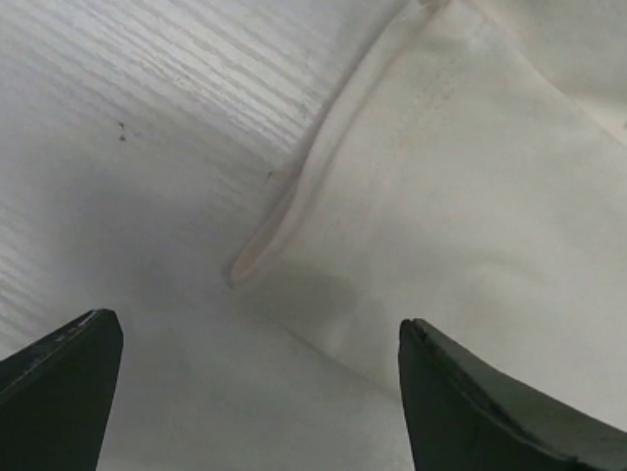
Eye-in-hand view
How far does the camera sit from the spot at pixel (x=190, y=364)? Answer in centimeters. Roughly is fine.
17 centimeters
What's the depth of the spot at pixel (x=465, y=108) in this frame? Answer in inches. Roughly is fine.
7 inches
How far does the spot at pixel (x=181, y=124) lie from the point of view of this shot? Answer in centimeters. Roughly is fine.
16 centimeters
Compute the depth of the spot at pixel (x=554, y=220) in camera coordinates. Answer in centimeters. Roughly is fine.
18 centimeters
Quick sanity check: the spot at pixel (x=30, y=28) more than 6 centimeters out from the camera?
Yes
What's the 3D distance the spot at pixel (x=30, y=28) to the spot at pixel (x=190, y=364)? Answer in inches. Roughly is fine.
4 inches
